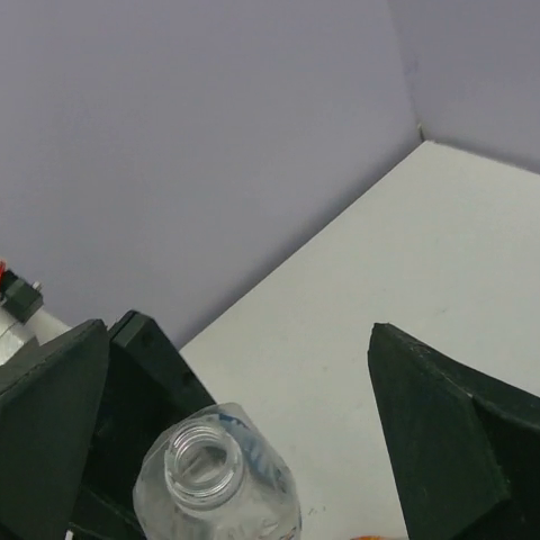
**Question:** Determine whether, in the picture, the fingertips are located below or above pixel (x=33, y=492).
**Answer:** above

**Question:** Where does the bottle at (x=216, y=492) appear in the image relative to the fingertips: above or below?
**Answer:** below

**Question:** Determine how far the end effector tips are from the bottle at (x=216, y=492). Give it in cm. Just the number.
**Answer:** 7.4

